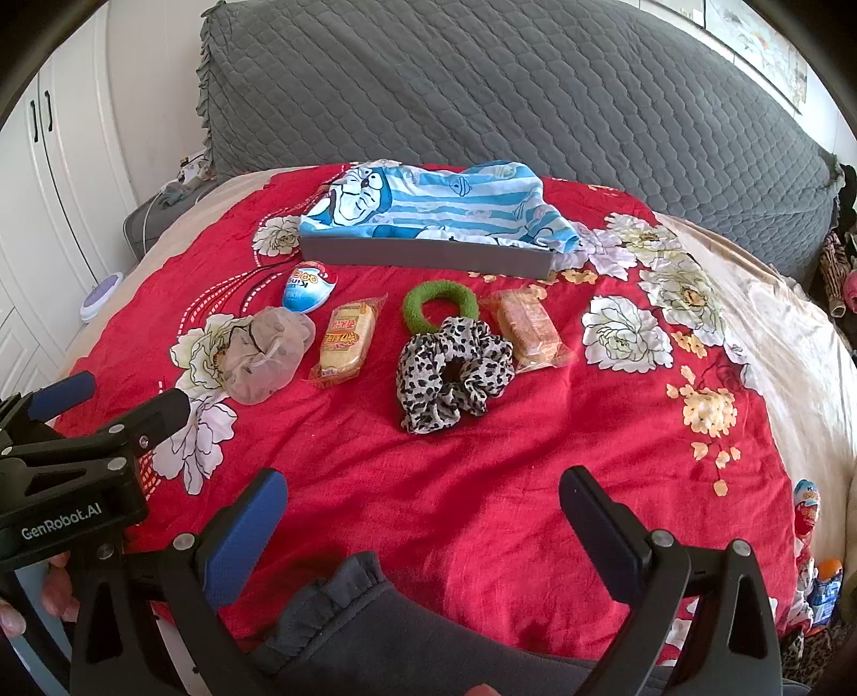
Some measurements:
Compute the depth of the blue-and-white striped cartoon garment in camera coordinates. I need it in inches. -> 16.4
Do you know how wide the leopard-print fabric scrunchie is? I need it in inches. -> 2.3
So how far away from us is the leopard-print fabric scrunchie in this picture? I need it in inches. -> 8.4
